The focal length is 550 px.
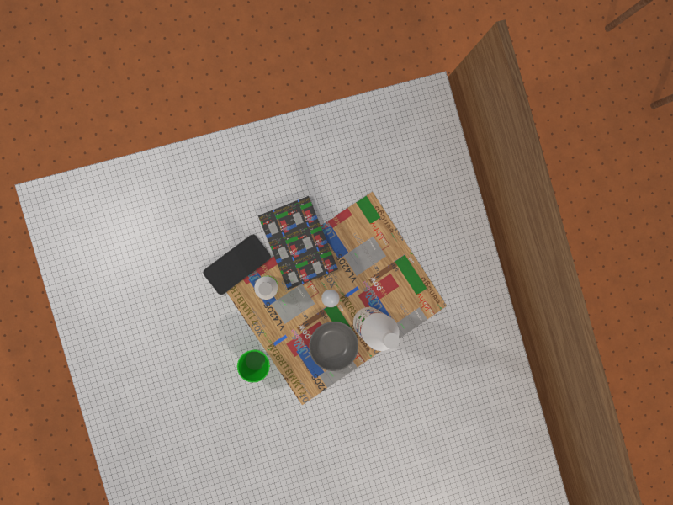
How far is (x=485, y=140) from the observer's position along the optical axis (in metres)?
1.35

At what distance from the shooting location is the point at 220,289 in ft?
4.28

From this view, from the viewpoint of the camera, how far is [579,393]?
4.086ft

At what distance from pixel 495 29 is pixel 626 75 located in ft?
4.93

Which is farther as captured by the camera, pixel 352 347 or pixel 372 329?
pixel 352 347

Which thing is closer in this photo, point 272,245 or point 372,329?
point 372,329

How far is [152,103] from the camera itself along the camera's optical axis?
7.046 feet

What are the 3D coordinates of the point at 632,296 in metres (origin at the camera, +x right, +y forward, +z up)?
(1.245, 2.312, -0.186)

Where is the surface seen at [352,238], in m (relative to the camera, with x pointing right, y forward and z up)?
(0.040, 1.342, 0.034)

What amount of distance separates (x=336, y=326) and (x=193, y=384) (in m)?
0.36

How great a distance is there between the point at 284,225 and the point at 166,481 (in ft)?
2.19

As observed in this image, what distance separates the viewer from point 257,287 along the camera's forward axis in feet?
4.00

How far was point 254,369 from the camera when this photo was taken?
4.317 feet

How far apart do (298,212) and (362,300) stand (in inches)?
10.45

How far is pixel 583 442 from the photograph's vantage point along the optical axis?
1296 millimetres

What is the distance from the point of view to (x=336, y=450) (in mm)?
1335
